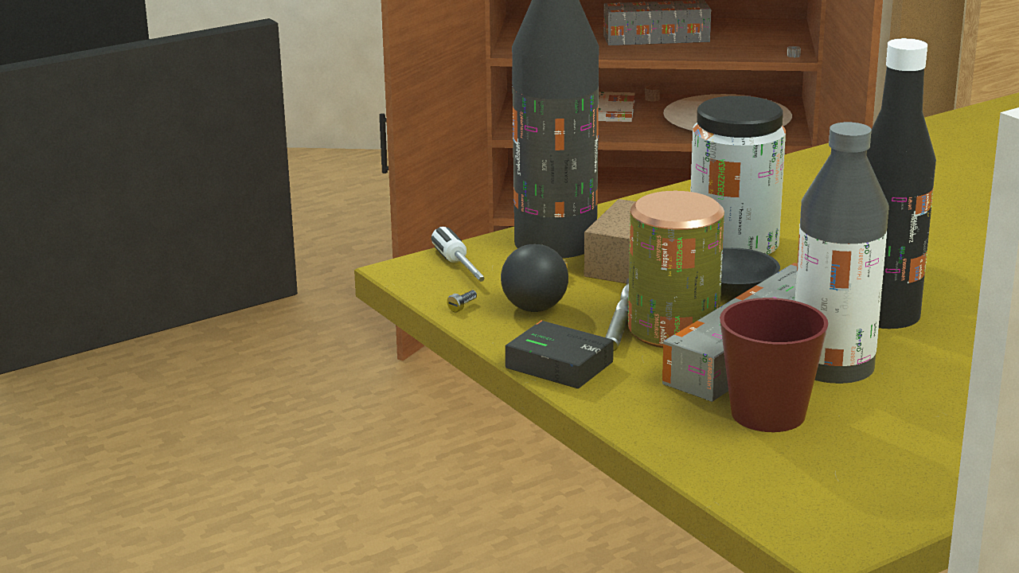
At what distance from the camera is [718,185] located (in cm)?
145.9

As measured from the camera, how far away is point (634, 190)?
3.52 meters

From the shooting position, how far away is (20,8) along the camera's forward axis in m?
3.39

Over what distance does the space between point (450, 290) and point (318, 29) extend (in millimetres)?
2869

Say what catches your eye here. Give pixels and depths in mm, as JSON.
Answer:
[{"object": "bolt", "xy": [460, 300], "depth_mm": 1396}]

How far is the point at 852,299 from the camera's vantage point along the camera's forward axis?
49.18 inches

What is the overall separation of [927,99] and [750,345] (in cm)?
305.0

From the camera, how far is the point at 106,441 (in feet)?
9.69

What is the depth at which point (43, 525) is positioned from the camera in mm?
2704

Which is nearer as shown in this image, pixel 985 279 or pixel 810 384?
pixel 985 279

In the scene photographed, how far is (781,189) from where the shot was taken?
1481 millimetres

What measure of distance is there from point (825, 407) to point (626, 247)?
0.27 metres

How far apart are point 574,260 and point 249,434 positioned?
1.58 m

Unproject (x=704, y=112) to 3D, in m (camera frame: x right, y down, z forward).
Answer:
(0.170, -0.152, 1.456)

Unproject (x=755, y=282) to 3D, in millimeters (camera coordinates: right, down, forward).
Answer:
(206, -3, 1400)

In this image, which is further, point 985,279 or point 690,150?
point 690,150

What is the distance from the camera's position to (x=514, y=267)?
4.508 feet

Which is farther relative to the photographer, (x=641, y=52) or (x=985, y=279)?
(x=641, y=52)
